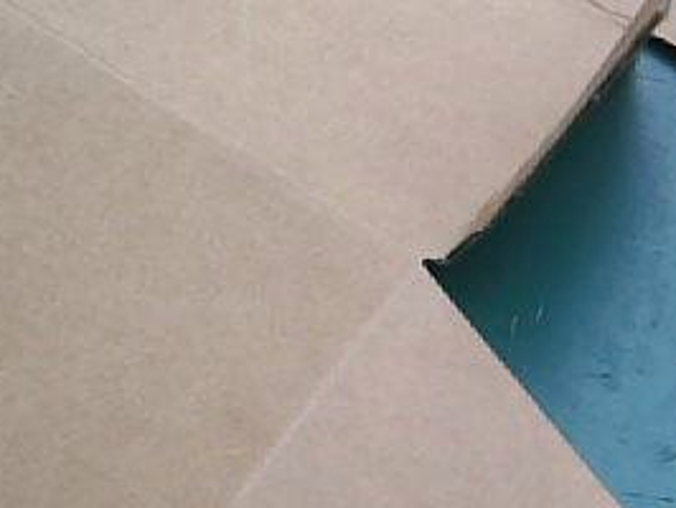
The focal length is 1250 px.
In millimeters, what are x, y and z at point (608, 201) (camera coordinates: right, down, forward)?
(66, -13, 305)

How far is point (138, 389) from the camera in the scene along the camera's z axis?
27.7 centimetres

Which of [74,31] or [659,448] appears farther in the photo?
[74,31]

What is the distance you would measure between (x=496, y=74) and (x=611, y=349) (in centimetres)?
8.0

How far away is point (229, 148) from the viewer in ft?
1.013

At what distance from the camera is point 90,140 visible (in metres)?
0.309

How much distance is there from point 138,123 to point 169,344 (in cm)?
6.1

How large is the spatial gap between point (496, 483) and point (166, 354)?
7.8 centimetres

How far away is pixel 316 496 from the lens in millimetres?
265

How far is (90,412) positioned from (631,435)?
11.9 cm

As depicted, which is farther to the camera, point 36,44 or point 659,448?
point 36,44

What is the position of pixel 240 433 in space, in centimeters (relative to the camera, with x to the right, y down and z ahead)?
(-2.1, 3.9, 27.2)

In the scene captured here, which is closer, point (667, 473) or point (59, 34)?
point (667, 473)

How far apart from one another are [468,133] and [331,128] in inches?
1.34

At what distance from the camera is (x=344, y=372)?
280 mm

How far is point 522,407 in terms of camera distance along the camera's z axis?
10.87 inches

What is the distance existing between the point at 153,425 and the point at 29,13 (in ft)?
0.387

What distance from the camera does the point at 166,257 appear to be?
293mm

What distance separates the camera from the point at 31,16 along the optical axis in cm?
32.7

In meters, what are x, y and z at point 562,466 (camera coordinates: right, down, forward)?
(0.049, 0.046, 0.269)

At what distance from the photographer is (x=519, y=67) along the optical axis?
323mm
